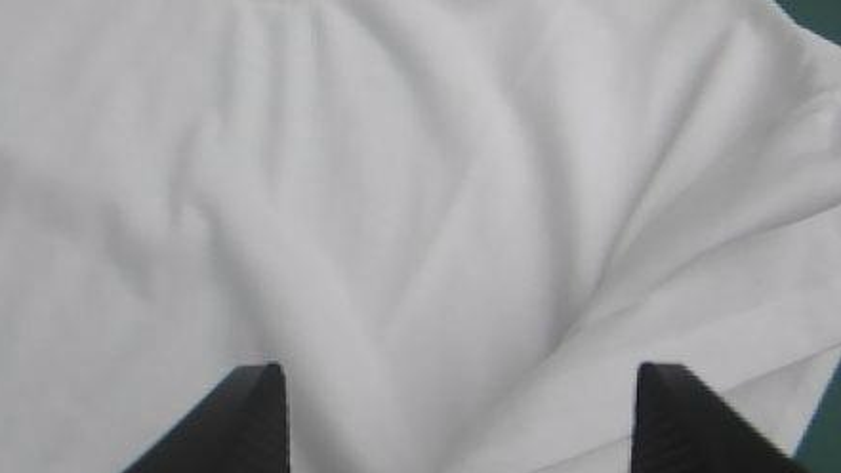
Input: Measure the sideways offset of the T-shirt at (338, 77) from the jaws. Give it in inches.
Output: left: 1.7 inches
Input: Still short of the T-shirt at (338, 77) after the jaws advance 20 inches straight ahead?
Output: nope
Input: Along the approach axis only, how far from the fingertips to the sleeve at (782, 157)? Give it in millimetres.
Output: 224 millimetres
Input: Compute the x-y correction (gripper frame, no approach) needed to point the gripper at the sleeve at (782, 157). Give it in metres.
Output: right: 0.122 metres / down: 0.040 metres
